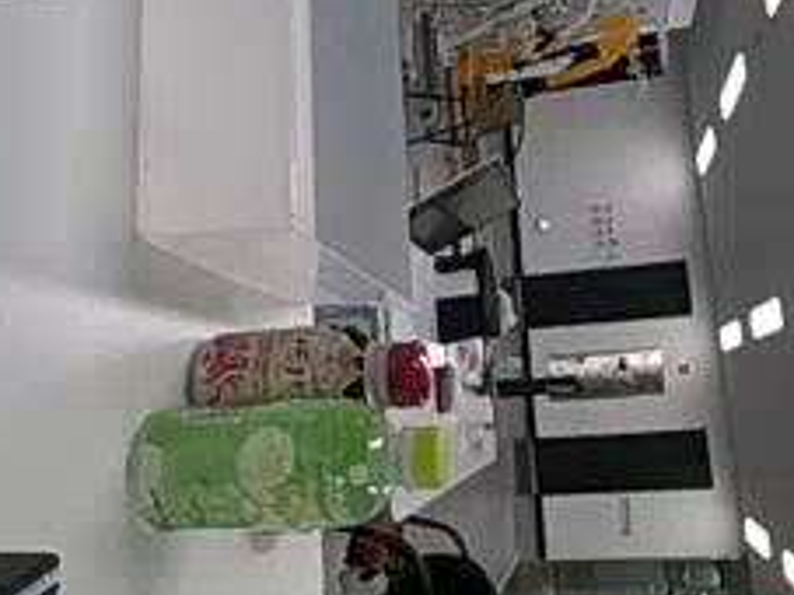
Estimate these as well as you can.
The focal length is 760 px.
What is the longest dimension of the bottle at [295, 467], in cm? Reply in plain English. At full length, the bottle at [295, 467] measures close to 15.8 cm.
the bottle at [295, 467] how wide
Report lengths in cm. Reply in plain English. From the image, the width of the bottle at [295, 467] is estimated at 6.0 cm.
